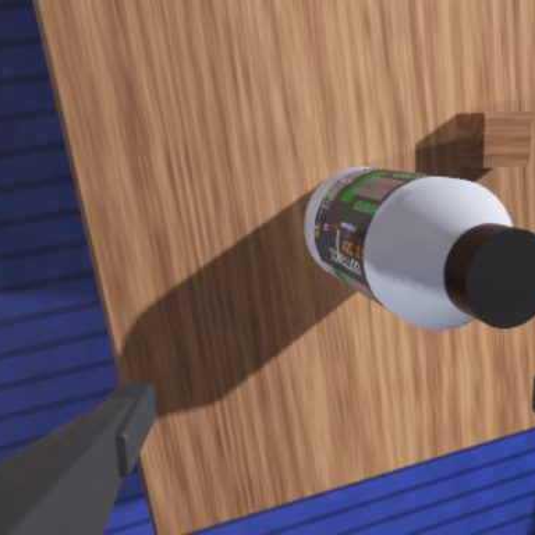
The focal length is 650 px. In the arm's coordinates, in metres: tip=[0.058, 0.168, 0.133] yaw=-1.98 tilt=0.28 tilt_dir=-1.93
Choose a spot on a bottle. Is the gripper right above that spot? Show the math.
Bottle: at (428, 248)
Spot straight below the gripper: (220, 259)
Error right in the image ≈ 0.049 m
Error up in the image ≈ 0.019 m
Image right, in the arm's axes = (cos(yaw), sin(yaw)) = (cos(-1.98), sin(-1.98)) = (-0.398, -0.917)
Image up, in the arm's axes = (-sin(yaw), cos(yaw)) = (0.917, -0.398)
Move = error right × image right + error up × image up = 0.049 × (-0.398, -0.917) + 0.019 × (0.917, -0.398) = (-0.002, -0.052) m
Goal = tip + move = (0.058, 0.168) + (-0.002, -0.052) = (0.056, 0.116) m
Distance to move = √((-0.002)² + (-0.052)²) = 0.052 m
Lined up (within 0.02 m)? 0.052 ≥ 0.02, so no
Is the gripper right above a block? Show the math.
Block: at (493, 140)
Spot straight below the gripper: (220, 259)
Error right in the image ≈ 0.120 m
Error up in the image ≈ 0.050 m
Image right, in the arm's axes = (cos(yaw), sin(yaw)) = (cos(-1.98), sin(-1.98)) = (-0.398, -0.917)
Image up, in the arm's axes = (-sin(yaw), cos(yaw)) = (0.917, -0.398)
Move = error right × image right + error up × image up = 0.120 × (-0.398, -0.917) + 0.050 × (0.917, -0.398) = (-0.002, -0.130) m
Goal = tip + move = (0.058, 0.168) + (-0.002, -0.130) = (0.056, 0.038) m
Distance to move = √((-0.002)² + (-0.130)²) = 0.130 m
Lined up (within 0.02 m)? 0.130 ≥ 0.02, so no
